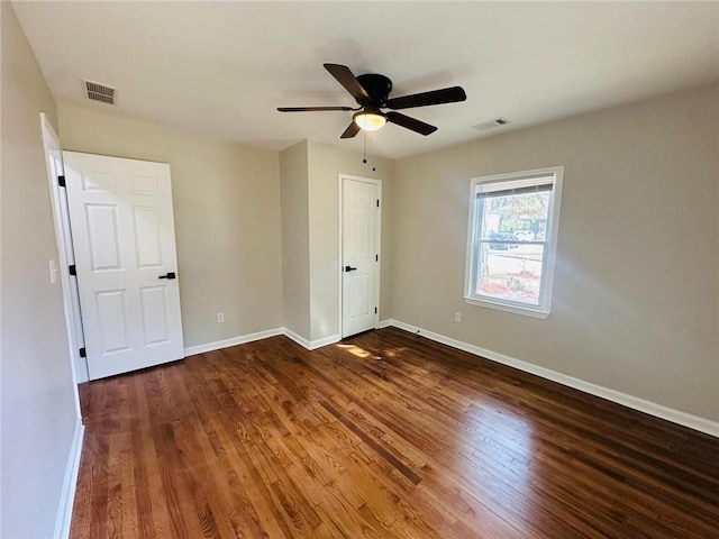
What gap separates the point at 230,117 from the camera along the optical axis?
273 cm

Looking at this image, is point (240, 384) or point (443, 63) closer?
point (443, 63)

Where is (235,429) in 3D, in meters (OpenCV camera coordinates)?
(-0.91, 1.18, 2.21)

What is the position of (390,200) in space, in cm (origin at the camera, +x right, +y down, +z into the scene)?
(45, -101, 439)

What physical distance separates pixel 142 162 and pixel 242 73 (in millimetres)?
1622

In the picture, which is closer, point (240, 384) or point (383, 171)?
point (240, 384)

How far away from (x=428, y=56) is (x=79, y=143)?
3026 mm

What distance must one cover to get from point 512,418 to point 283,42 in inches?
119

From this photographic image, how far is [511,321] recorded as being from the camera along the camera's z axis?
3.24 meters

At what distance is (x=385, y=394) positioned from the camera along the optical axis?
2.69 meters

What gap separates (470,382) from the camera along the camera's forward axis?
9.55 feet

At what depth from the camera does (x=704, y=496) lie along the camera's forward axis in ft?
5.53

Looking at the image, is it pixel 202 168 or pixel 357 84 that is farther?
pixel 202 168

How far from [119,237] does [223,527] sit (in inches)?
104

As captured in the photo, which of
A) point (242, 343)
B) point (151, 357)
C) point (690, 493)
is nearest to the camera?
point (690, 493)

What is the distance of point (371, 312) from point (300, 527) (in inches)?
117

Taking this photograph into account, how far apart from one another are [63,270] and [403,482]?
9.55 feet

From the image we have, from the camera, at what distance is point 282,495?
1669 mm

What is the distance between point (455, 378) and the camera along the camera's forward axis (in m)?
2.97

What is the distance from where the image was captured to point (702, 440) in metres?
2.12

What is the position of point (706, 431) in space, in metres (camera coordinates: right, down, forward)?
(2.54, 1.19, 2.20)

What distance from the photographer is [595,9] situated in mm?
1438

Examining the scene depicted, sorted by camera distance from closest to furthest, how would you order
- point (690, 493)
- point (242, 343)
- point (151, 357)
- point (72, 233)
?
1. point (690, 493)
2. point (72, 233)
3. point (151, 357)
4. point (242, 343)
